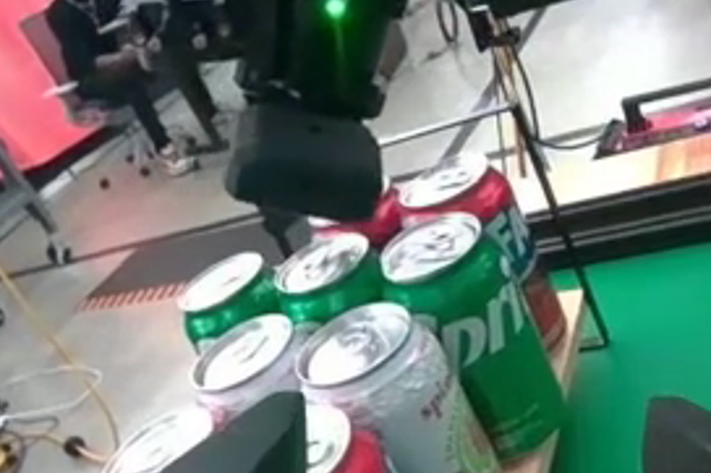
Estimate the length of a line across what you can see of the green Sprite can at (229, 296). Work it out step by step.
True span ≈ 5.5 cm
Opposite edges: (183, 320), (271, 275)
Span in the image = √((271 - 183)² + (320 - 275)²) = 99 px
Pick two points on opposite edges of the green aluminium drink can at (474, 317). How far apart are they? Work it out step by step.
True span ≈ 13.2 cm
Opposite edges: (410, 227), (555, 431)
Span in the image = √((555 - 410)² + (431 - 227)²) = 250 px
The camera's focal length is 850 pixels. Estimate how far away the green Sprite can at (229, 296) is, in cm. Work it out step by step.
Distance = focal length · true span / span in the image = 850 · 5.5 / 99 = 47.2 cm
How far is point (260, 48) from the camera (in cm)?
35.6
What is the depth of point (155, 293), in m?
3.366
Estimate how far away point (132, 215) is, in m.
4.363
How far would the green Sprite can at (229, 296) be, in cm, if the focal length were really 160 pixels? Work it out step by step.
Distance = focal length · true span / span in the image = 160 · 5.5 / 99 = 8.9 cm
